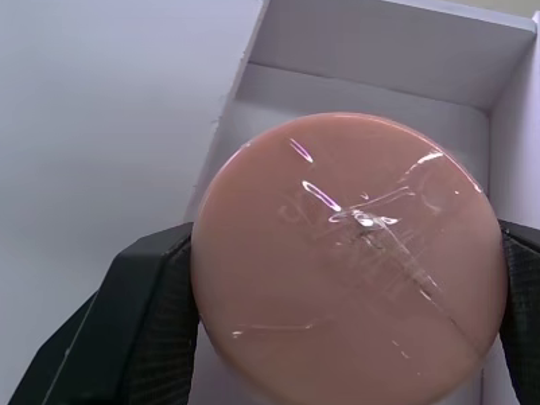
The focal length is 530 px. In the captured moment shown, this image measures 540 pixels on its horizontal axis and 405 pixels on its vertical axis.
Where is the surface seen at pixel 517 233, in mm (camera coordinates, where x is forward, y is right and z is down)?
(87, 41, 5)

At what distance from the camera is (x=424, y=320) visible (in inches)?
3.18

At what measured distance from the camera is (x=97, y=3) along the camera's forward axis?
0.142 meters

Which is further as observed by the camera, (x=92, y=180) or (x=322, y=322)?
(x=92, y=180)

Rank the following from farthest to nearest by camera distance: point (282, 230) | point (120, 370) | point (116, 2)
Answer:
point (116, 2) > point (282, 230) > point (120, 370)

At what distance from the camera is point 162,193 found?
0.114 meters

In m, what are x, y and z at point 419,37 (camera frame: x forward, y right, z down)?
(0.165, 0.047, -0.052)

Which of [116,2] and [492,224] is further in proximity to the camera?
[116,2]

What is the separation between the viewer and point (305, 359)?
8.0cm

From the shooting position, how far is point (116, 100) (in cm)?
12.6

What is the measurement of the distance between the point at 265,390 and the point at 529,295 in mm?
42

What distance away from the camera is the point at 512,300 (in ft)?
0.278

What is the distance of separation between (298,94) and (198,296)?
118 millimetres

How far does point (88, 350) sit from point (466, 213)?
0.060m

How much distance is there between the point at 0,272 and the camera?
0.106 metres

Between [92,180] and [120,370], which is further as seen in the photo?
[92,180]

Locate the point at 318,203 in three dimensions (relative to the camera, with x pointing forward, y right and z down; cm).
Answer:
(8.6, 0.8, 0.0)

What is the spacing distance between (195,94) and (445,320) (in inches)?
3.06

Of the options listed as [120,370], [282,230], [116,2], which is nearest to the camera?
[120,370]

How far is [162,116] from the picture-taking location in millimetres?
124

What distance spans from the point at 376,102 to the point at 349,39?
0.027m

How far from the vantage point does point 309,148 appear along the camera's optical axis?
0.293 feet

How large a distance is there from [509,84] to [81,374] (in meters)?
0.160
